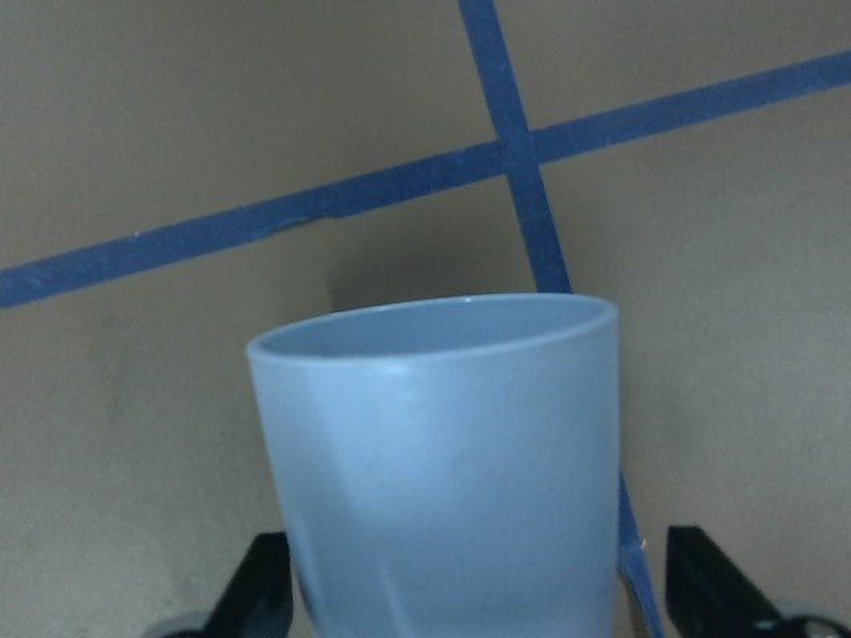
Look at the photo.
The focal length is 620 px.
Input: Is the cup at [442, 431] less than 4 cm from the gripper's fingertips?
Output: Nope
